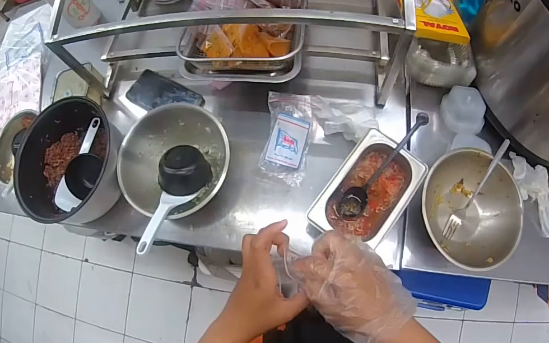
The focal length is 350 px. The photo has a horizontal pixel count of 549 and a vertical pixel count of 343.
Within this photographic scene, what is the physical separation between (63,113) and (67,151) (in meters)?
0.117

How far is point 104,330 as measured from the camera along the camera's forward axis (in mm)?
1366

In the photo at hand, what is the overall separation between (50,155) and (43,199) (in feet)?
0.300

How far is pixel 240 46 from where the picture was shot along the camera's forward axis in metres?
0.513

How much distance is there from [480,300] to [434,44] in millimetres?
705

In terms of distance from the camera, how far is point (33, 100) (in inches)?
27.60

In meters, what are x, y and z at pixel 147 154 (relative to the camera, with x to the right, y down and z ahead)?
(-0.228, -0.034, 0.595)

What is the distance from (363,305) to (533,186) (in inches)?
18.27

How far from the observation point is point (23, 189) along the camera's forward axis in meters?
0.526

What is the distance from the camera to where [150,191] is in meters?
0.595

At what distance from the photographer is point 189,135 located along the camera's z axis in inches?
23.88

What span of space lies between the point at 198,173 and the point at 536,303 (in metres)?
1.526

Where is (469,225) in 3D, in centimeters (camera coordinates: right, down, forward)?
(34.6, 8.4, 53.1)

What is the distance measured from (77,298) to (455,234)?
5.338 feet

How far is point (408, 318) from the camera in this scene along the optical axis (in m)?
0.331

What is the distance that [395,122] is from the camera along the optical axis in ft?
1.994

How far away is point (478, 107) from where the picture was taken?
0.547 meters

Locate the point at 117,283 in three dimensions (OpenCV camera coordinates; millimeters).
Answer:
(-726, 506, 1407)
